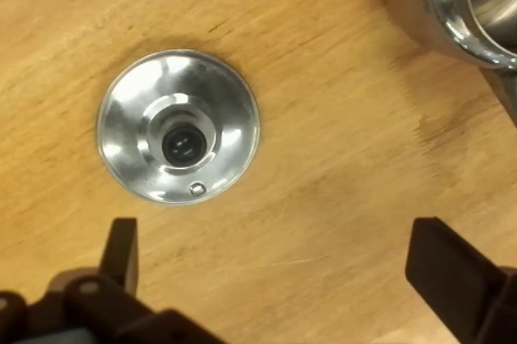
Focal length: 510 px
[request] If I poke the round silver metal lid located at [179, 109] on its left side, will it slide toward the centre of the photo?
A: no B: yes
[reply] B
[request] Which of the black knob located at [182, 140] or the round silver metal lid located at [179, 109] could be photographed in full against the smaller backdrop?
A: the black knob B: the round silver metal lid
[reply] A
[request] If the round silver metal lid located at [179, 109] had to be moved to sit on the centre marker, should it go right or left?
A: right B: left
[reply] A
